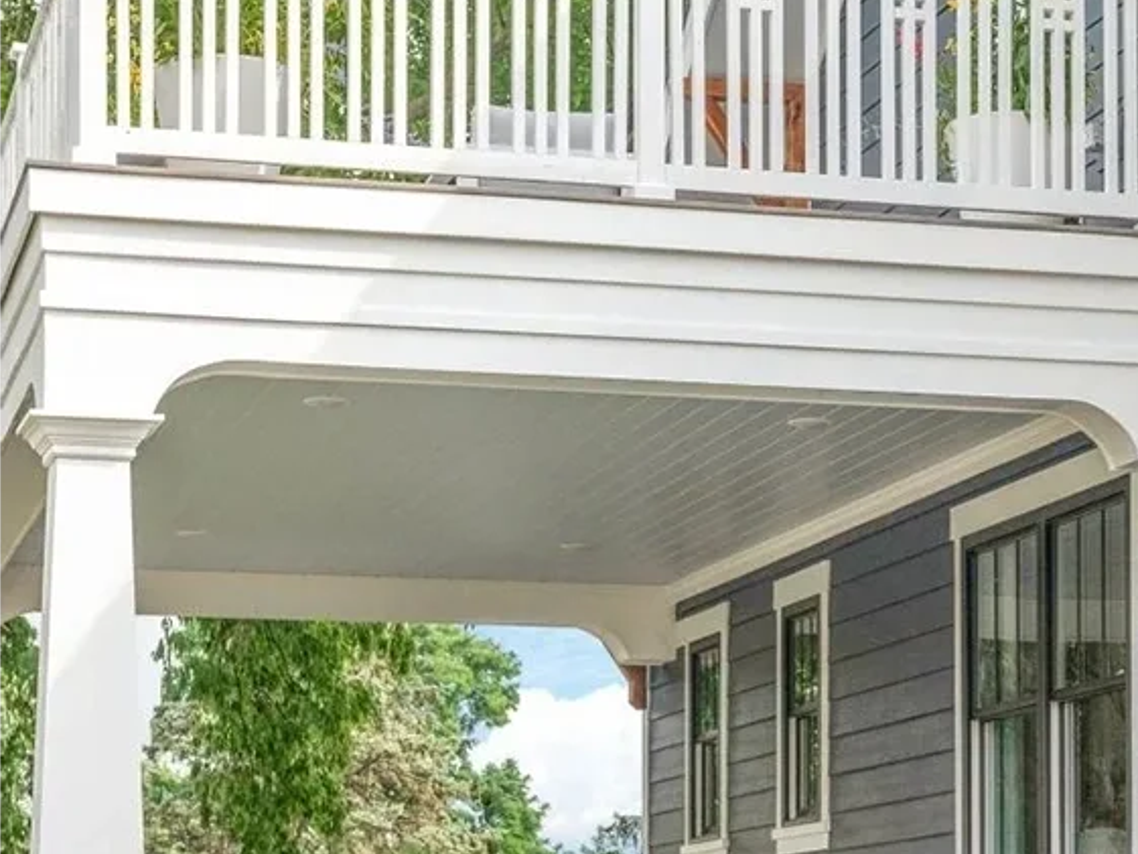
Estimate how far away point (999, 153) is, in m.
11.734
